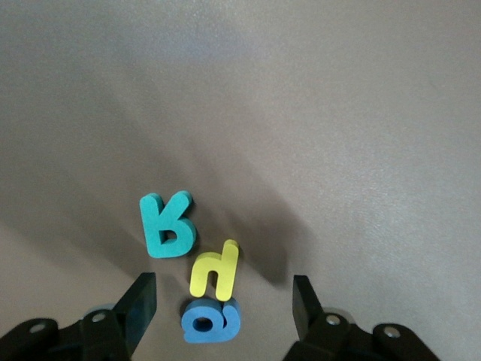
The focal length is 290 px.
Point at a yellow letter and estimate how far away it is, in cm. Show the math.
Pixel: (216, 268)
Edges: (193, 265), (235, 271)
Size in the image = √((235 − 193)² + (271 − 265)²) = 42 px
Physical size ≈ 2.2 cm
Distance = focal length × physical size / size in the image = 290 × 2.2 / 42 = 15.2 cm
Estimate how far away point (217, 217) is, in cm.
15.5
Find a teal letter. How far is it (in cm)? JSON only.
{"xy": [166, 225], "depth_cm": 14.8}
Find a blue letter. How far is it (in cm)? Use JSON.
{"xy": [210, 320], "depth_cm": 15.9}
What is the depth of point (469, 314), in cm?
16.4
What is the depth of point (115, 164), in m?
0.150
